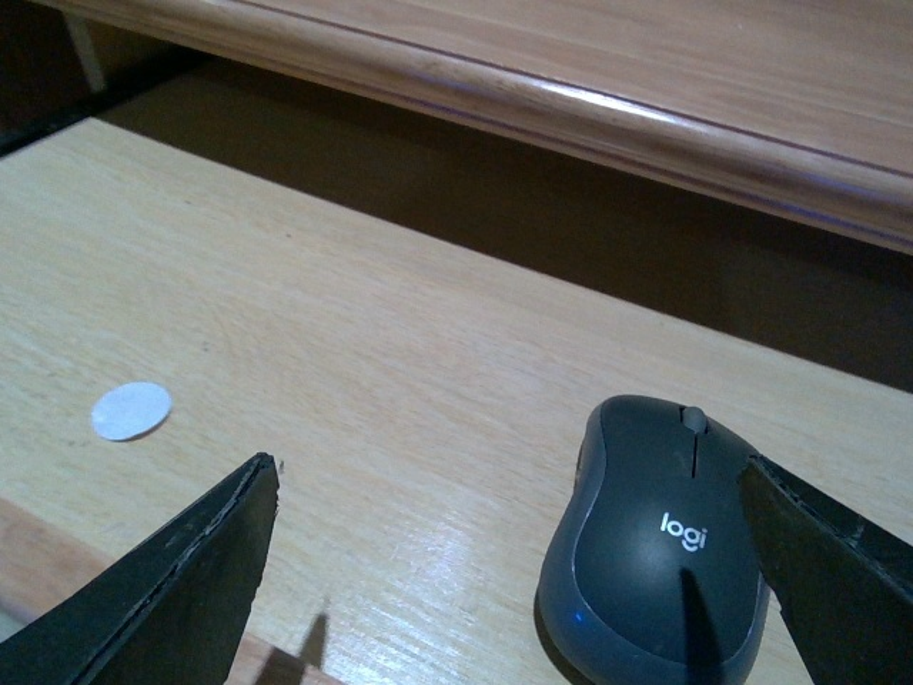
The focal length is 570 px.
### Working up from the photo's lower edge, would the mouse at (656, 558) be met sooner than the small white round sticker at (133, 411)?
yes

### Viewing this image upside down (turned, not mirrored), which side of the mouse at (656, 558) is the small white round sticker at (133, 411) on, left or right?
right

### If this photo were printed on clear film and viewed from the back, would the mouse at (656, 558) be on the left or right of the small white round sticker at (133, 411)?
left

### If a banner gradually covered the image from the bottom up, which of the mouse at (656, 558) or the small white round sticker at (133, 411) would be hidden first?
the mouse

